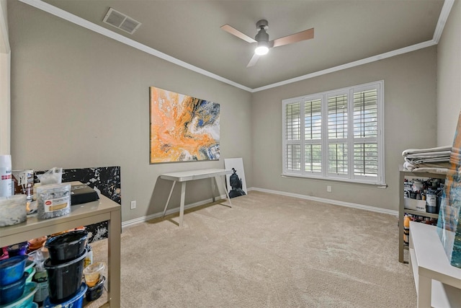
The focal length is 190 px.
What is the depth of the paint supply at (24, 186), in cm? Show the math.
Opposite edges: (29, 169), (29, 200)
True size ≈ 16.0 cm
Apparent size = 200 − 169 = 31 px
Depth = focal length × true size / apparent size = 190 × 16.0 / 31 = 98.1 cm
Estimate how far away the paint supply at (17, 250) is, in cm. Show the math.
Opposite edges: (7, 250), (28, 245)
True size ≈ 10.1 cm
Apparent size = √((28 − 7)² + (250 − 245)²) = 22 px
Depth = focal length × true size / apparent size = 190 × 10.1 / 22 = 87.2 cm
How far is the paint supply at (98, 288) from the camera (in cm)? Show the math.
Opposite edges: (85, 295), (105, 279)
True size ≈ 14.7 cm
Apparent size = √((105 − 85)² + (295 − 279)²) = 26 px
Depth = focal length × true size / apparent size = 190 × 14.7 / 26 = 107.4 cm
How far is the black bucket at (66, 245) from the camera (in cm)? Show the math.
Opposite edges: (46, 247), (88, 234)
True size ≈ 19.4 cm
Apparent size = √((88 − 46)² + (247 − 234)²) = 44 px
Depth = focal length × true size / apparent size = 190 × 19.4 / 44 = 83.8 cm
